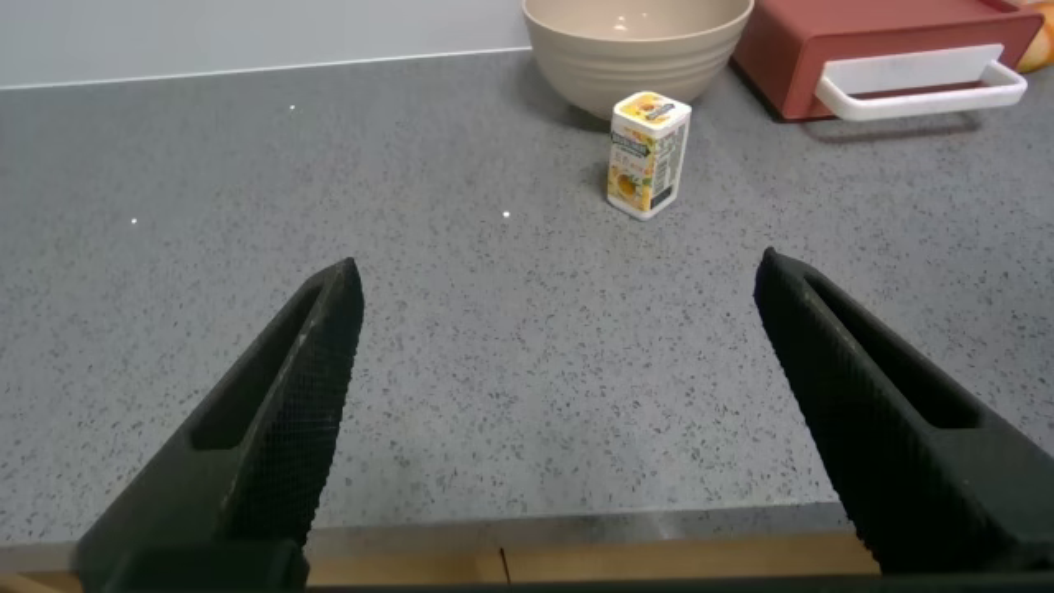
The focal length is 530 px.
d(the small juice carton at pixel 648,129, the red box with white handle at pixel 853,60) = 23 centimetres
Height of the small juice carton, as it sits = 8 centimetres
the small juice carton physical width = 5 centimetres
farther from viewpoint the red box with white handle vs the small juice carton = the red box with white handle
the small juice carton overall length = 9 centimetres
